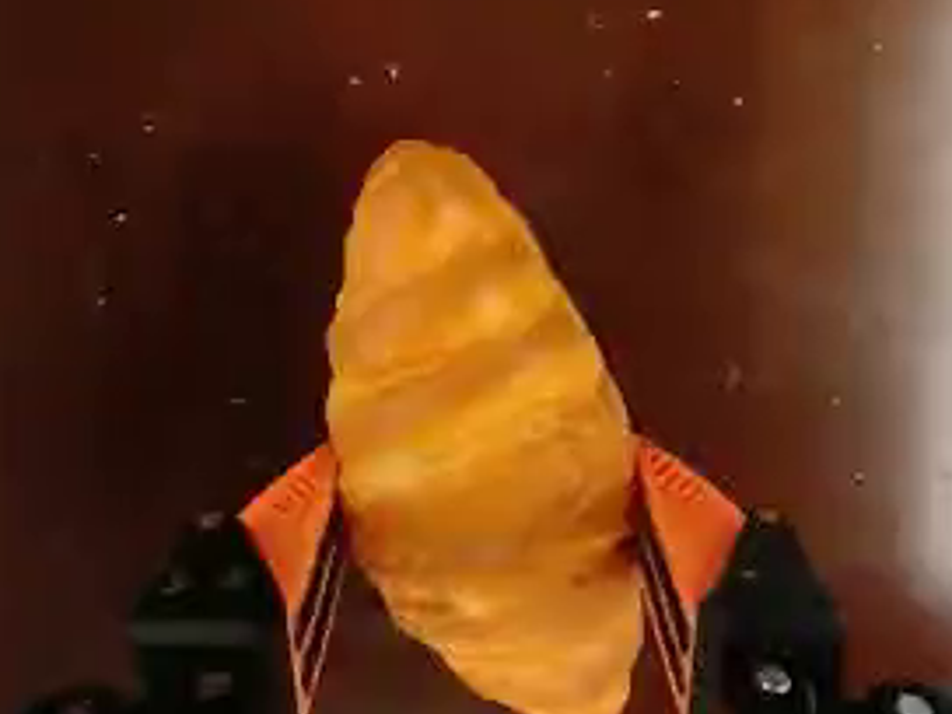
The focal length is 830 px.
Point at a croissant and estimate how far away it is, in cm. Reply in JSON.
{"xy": [481, 439], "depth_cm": 16.2}
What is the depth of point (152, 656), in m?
0.122
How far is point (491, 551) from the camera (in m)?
0.165
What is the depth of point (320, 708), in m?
0.255
